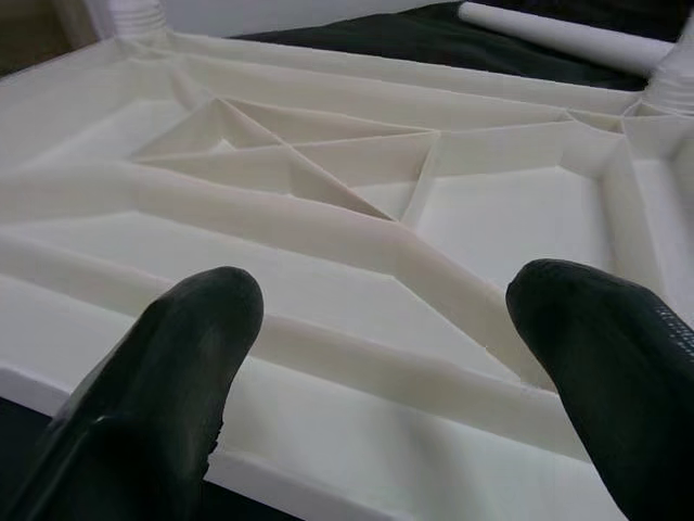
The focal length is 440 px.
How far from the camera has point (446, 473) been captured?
0.135m

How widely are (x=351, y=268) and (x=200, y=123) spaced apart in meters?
0.152

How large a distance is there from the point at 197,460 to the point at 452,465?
0.305ft

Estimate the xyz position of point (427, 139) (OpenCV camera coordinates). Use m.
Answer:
(0.045, -0.072, 0.266)

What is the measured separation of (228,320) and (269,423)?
0.074 meters

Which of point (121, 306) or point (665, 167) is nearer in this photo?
point (121, 306)

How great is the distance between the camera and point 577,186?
26.5cm

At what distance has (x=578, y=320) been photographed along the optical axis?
7.8cm

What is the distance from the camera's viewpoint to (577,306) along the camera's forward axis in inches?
3.07

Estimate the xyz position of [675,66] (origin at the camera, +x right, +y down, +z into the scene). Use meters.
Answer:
(0.210, -0.126, 0.288)

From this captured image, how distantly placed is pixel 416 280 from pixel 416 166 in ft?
0.302

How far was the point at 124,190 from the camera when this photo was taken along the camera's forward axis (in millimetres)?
227

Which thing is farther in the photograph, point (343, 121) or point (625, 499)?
point (343, 121)

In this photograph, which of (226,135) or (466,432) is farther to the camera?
(226,135)

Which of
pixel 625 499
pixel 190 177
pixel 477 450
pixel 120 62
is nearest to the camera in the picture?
pixel 625 499

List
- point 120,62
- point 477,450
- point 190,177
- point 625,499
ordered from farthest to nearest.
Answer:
point 120,62 → point 190,177 → point 477,450 → point 625,499

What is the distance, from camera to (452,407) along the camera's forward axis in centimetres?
14.9

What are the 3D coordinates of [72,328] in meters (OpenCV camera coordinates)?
(-0.109, 0.027, 0.171)

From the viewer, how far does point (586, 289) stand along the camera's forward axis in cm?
7.7

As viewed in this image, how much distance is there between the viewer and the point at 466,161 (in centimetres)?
27.2

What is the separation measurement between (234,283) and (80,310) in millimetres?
121

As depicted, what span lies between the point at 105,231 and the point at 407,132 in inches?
6.96

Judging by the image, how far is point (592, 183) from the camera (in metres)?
0.267
